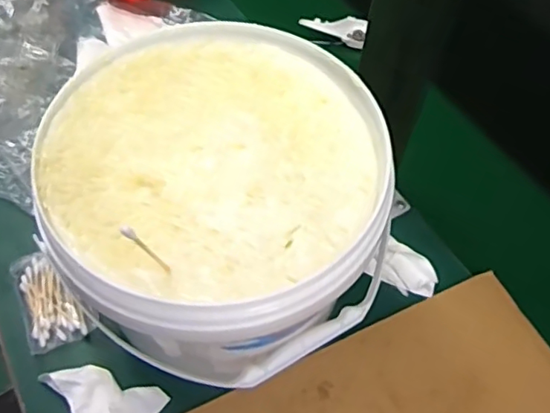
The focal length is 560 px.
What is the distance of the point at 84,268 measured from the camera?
31.2 cm

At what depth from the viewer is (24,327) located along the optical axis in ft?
1.542

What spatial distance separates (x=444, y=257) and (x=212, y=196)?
0.268 meters

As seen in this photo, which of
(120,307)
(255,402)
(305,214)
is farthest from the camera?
(255,402)

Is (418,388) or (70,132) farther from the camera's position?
(418,388)

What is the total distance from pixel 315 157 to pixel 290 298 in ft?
0.364

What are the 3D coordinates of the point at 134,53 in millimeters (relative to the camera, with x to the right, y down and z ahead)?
(-105, -114, 408)

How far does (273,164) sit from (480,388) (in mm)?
258

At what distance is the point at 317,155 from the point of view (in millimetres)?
383

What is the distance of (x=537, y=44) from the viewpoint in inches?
53.58

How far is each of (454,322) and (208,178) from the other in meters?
0.264

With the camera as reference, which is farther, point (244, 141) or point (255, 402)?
point (255, 402)

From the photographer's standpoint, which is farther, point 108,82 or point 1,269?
point 1,269

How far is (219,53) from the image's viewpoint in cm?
42.0

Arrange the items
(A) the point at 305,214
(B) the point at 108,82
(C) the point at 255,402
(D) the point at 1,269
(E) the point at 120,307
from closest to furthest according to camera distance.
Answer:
(E) the point at 120,307
(A) the point at 305,214
(B) the point at 108,82
(C) the point at 255,402
(D) the point at 1,269

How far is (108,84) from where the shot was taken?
394 millimetres

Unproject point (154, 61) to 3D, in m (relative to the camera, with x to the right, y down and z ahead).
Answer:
(-0.092, -0.110, 0.415)

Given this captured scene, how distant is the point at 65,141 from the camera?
14.33 inches

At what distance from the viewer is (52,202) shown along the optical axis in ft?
1.096

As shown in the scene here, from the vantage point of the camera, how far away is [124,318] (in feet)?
1.015

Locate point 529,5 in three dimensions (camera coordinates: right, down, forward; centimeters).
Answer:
(58.6, -46.4, 130.6)

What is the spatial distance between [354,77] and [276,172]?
8.9 centimetres

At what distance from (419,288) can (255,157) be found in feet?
0.739
